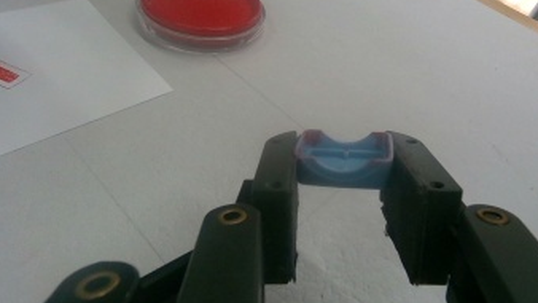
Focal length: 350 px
[request] nearer the camera? the table at (451, 70) or the curved blue cap at (344, 158)
[A] the table
[B] the curved blue cap
[reply] B
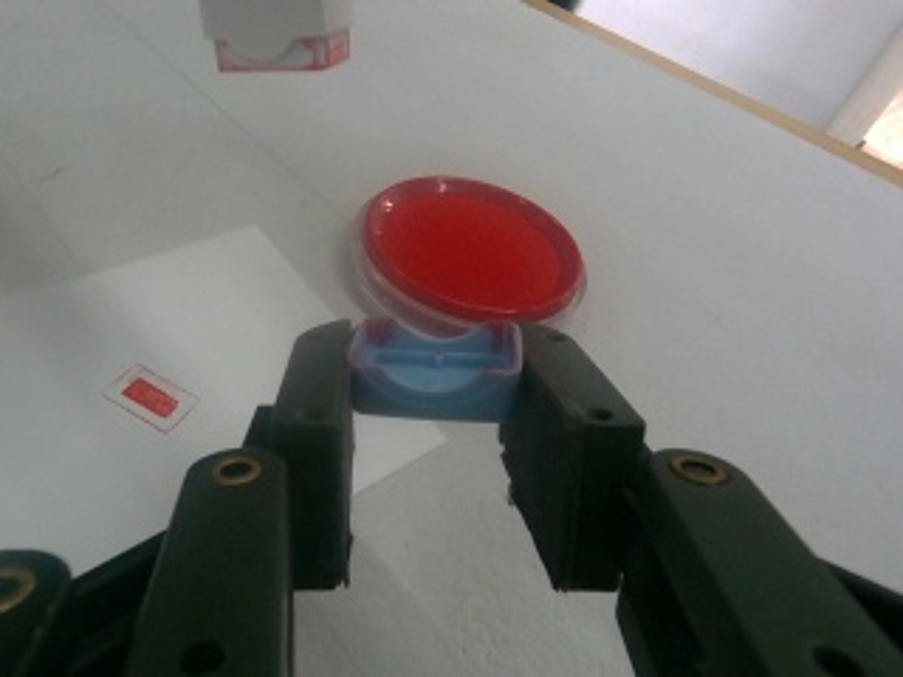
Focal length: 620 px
[request] nearer the camera? the sheet at (60, 410) or the small blue cap at (435, 370)
[A] the small blue cap
[B] the sheet
[reply] A
